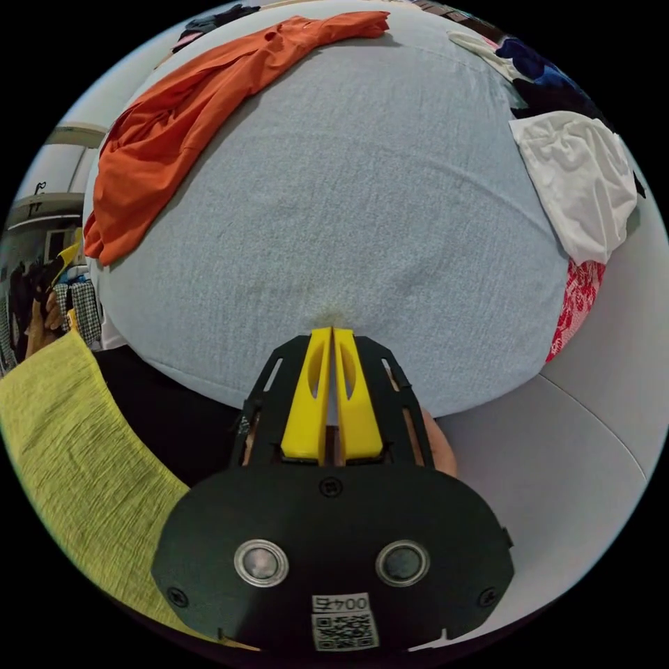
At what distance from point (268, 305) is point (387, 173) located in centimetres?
22.3

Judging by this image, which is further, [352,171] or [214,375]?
[214,375]

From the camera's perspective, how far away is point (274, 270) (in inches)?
8.78

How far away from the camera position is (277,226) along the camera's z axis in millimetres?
206

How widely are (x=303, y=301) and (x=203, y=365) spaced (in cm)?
19.8

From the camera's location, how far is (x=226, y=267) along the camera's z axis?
0.223 m

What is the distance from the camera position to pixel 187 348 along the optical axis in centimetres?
26.2

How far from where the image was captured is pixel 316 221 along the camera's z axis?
0.204m

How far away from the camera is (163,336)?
0.847 ft

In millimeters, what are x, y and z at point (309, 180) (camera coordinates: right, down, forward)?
(-33, -190, 188)

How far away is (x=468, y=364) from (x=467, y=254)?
155 millimetres

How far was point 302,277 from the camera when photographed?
0.736ft

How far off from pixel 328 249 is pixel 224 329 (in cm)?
17.8

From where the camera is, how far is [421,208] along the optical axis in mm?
192

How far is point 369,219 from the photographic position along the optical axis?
201 mm

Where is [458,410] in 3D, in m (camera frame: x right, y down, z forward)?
(0.201, 0.116, 0.273)

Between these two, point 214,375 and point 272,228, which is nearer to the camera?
point 272,228

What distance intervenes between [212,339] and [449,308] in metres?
0.332

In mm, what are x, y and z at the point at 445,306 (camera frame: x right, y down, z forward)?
(141, -43, 227)

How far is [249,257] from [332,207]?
4.68 inches

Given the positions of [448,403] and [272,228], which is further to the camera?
[448,403]
